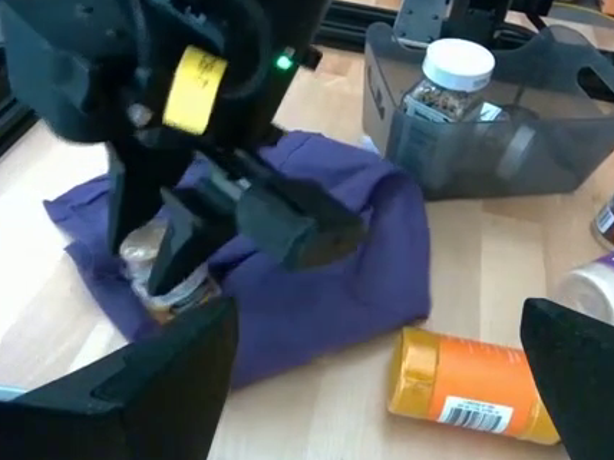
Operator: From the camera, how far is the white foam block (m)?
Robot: I don't see the white foam block anywhere in the frame.
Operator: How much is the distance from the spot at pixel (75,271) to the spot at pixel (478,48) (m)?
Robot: 0.31 metres
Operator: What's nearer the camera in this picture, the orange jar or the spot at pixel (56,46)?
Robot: the spot at pixel (56,46)
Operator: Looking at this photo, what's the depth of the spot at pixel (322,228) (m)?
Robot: 0.17 metres
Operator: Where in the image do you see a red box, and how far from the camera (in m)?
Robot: This image doesn't seem to have a red box in it.
